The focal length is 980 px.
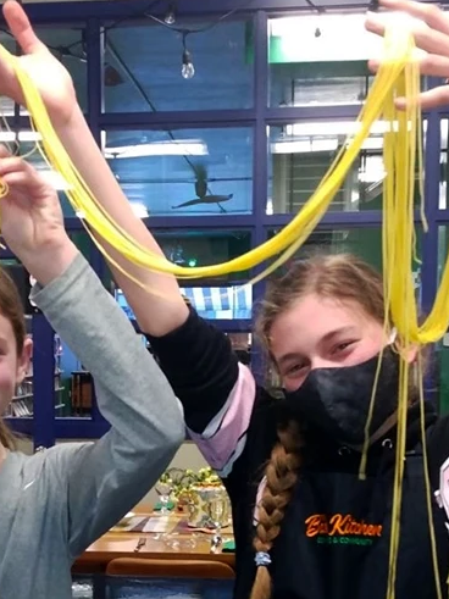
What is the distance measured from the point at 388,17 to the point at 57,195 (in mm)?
475

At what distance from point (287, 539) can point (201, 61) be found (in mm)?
5717

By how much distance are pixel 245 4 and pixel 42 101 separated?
16.8 feet

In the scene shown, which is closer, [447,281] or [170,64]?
[447,281]

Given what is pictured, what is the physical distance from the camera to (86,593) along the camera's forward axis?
2.77 m

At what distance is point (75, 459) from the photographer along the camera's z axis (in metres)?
1.39

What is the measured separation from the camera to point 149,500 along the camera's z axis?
17.7 feet

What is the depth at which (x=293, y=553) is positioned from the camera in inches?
50.9

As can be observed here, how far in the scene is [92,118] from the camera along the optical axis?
238 inches

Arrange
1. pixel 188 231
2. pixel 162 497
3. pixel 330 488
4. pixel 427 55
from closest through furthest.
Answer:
1. pixel 427 55
2. pixel 330 488
3. pixel 162 497
4. pixel 188 231

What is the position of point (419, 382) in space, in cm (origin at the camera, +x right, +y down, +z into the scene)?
(24, 11, 125)

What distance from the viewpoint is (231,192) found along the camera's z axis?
20.4ft

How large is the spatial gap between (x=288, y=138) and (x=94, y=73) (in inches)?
47.9

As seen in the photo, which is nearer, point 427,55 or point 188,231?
point 427,55

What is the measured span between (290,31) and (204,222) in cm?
124

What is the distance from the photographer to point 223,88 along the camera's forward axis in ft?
23.4

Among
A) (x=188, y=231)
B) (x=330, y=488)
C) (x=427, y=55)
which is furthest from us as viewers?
(x=188, y=231)

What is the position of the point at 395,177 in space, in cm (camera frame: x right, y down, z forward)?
(19, -13, 115)

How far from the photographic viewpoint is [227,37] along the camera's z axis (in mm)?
6423

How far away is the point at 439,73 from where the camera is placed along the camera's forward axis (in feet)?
3.58

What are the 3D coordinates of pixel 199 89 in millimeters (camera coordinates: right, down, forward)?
(-189, -1442, 7243)

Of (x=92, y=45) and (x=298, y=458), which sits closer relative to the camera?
(x=298, y=458)

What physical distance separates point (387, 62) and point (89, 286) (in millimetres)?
431
